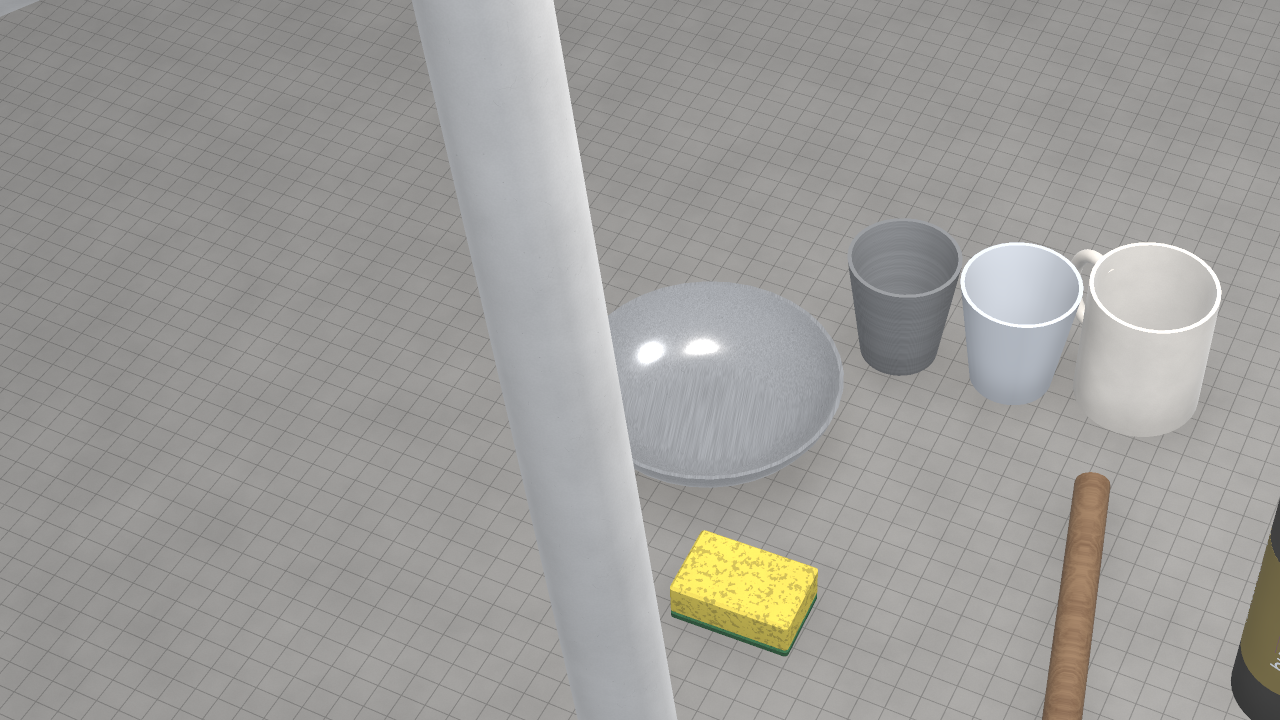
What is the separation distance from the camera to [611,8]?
192.8 centimetres

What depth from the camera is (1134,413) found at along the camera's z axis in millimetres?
1542

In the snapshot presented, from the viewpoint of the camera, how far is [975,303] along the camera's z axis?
62.18 inches

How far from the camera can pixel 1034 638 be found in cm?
144.0

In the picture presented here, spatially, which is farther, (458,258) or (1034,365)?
(458,258)

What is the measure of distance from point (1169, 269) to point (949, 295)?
0.521ft

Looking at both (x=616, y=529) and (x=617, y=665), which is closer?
(x=616, y=529)

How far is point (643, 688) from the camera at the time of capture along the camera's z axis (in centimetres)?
103.1

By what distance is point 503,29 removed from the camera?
0.745m

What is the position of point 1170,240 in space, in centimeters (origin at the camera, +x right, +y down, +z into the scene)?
(41.7, -9.4, 169.6)

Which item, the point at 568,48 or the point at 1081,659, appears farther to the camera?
the point at 568,48

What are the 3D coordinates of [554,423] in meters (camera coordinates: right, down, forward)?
(-0.035, 0.026, 0.889)

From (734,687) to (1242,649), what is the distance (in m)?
0.326

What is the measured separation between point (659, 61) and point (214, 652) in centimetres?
68.8

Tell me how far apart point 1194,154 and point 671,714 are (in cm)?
88.9

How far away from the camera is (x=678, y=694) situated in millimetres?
1421

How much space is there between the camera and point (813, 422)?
1.551 metres

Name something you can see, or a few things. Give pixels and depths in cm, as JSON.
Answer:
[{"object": "sponge", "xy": [744, 592], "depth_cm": 143.5}]
